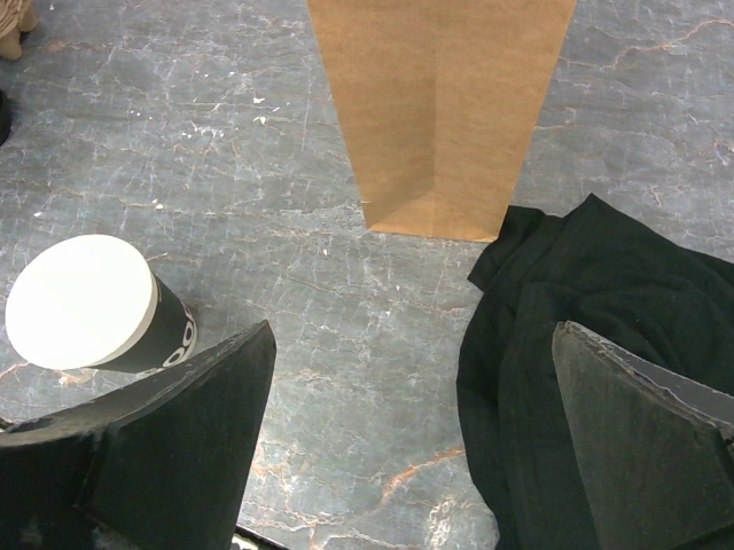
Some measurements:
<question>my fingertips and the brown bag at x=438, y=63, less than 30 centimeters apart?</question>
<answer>yes</answer>
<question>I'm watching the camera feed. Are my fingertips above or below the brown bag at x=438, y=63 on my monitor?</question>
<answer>below</answer>
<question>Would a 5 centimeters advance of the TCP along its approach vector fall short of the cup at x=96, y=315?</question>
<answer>yes</answer>
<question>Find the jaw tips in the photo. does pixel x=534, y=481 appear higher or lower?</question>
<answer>lower</answer>
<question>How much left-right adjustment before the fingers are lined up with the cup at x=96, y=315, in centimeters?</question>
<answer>19.8 centimeters to the left</answer>
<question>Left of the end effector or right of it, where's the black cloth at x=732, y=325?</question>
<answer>right</answer>
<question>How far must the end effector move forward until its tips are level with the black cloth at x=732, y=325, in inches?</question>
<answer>around 4.3 inches</answer>
